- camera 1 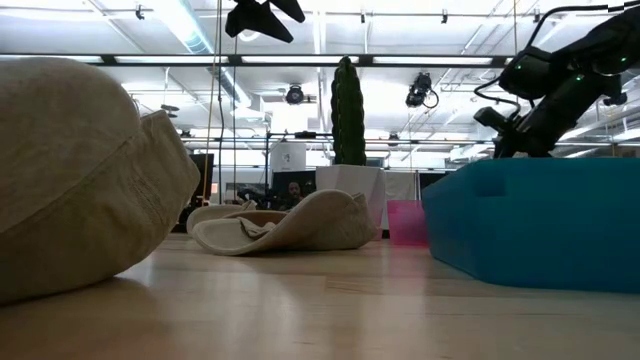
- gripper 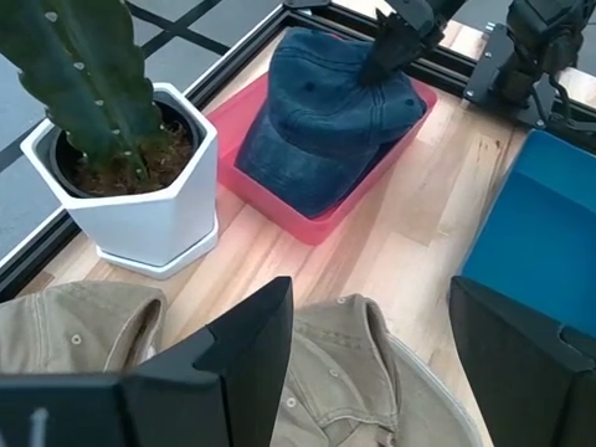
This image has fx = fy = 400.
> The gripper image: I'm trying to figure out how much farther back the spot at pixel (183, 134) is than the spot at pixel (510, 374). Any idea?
30.0 cm
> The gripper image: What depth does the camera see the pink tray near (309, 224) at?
40.2 cm
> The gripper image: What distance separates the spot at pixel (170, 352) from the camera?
6.8 cm
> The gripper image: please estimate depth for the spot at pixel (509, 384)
7.3 cm
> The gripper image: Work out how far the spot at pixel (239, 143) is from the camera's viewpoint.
51.3 cm
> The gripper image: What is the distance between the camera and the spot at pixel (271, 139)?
45.6 cm
